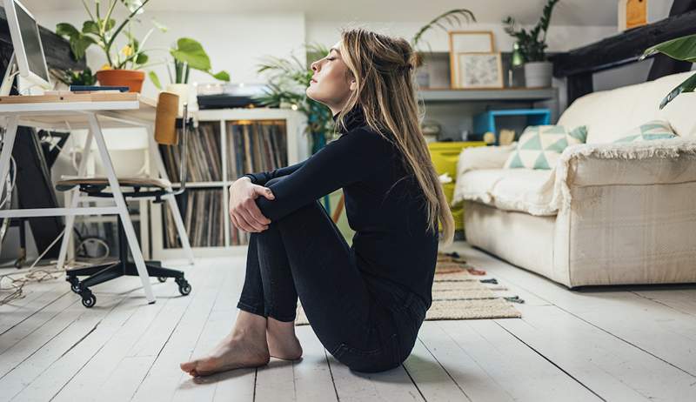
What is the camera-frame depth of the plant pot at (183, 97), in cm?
322.3
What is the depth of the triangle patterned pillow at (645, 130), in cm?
267.0
